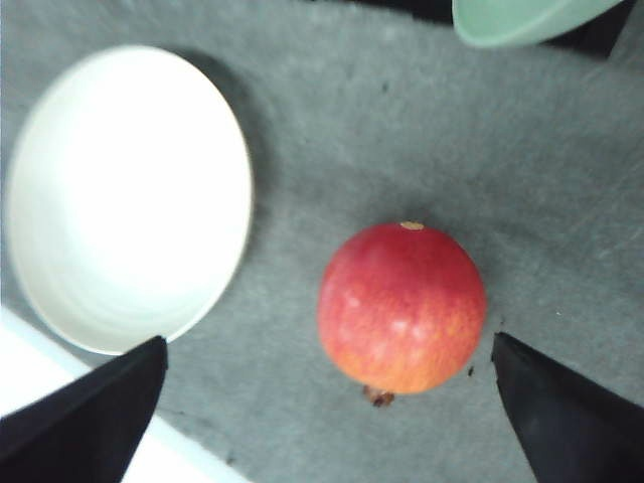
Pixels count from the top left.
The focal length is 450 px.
Q1. Please tell me the depth of the white plate seen at x=125, y=192 as seen from the camera.
A1. 323 mm.

Q2. How far back from the lens is the point at x=440, y=243?
A2. 205 mm.

Q3. How far into the scene is the point at x=308, y=420, counting from the camera?
A3. 277 mm.

Q4. How far does the camera sit from the point at x=252, y=363?
A4. 290 mm.

